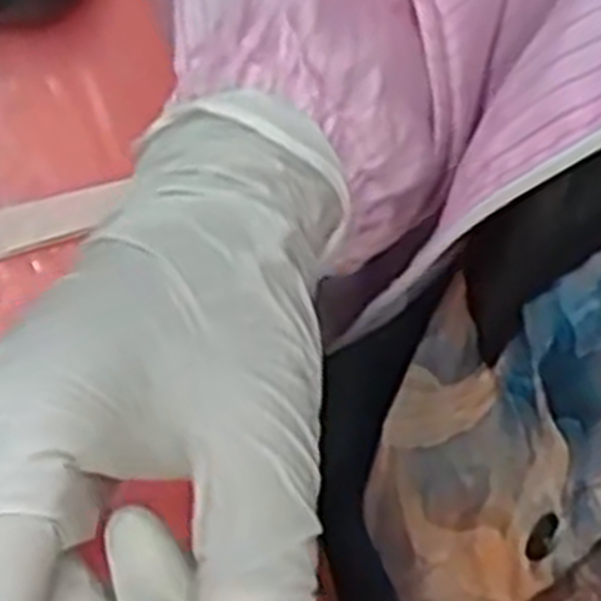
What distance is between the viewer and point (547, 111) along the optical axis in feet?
0.781

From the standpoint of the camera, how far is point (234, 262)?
219 mm

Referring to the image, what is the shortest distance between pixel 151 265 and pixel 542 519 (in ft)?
0.333

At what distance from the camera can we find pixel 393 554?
0.976 feet

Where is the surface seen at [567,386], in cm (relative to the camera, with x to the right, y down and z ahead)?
(5.3, 1.8, 23.2)

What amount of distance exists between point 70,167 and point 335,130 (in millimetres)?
128

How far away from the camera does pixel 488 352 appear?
0.895 feet

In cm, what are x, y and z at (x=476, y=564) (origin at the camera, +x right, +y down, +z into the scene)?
(4.2, 6.3, 26.8)

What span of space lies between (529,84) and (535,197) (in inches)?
0.98

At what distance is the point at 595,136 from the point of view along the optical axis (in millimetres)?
222

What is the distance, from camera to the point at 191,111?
0.830 ft

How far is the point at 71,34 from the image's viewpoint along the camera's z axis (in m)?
0.387

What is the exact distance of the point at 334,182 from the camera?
25.5cm

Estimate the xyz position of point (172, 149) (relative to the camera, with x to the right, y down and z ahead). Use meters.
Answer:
(-0.028, -0.032, 0.246)

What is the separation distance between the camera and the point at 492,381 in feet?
0.892
